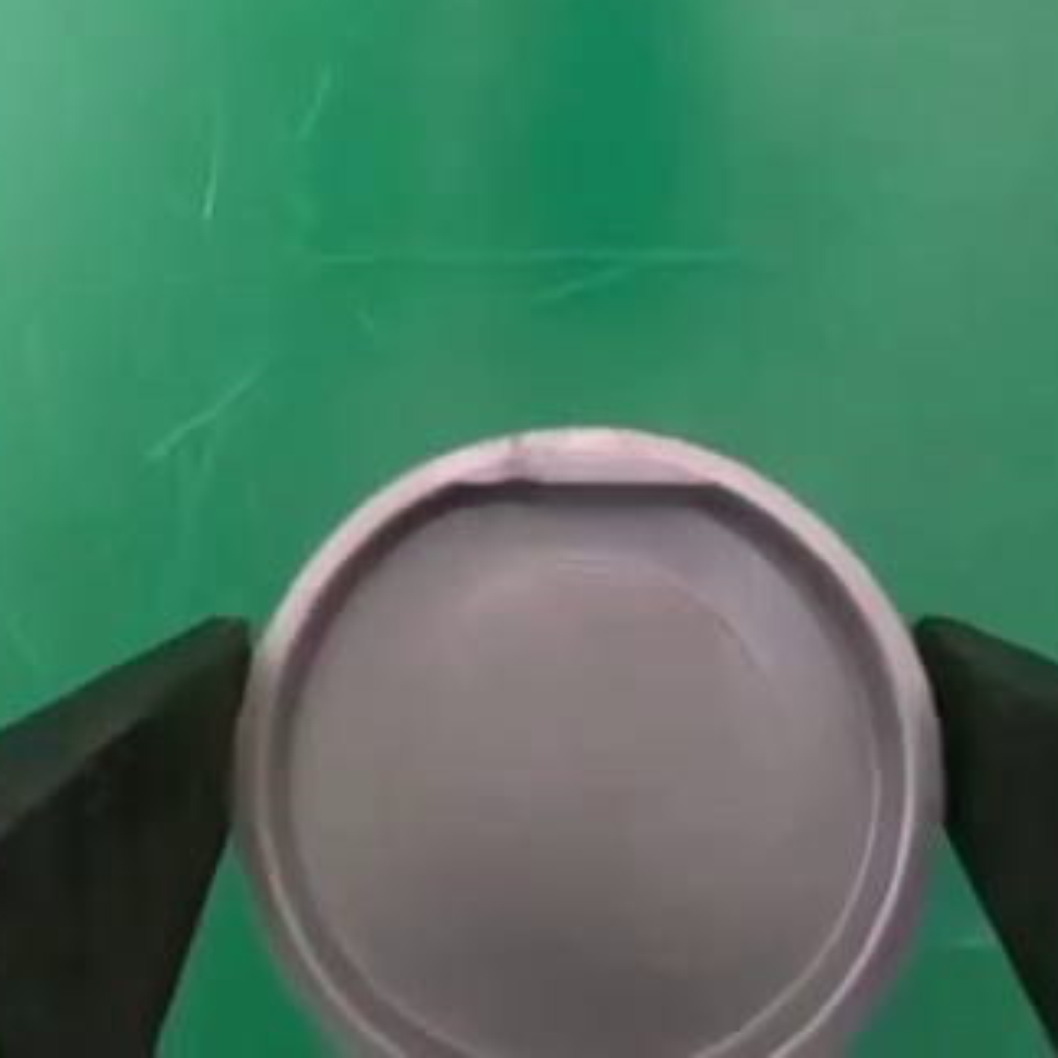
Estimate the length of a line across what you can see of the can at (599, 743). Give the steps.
True size ~ 6.3 cm
Opposite edges: (237, 743), (935, 743)
Size in pixels = 935 - 237 = 698 px
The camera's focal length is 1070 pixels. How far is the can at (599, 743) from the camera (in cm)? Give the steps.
Depth = focal length * true size / size in pixels = 1070 * 6.3 / 698 = 9.7 cm
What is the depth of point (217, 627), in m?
0.102
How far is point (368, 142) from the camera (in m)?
0.174
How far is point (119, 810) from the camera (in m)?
0.077
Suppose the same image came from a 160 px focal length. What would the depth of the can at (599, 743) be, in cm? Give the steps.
Depth = focal length * true size / size in pixels = 160 * 6.3 / 698 = 1.4 cm
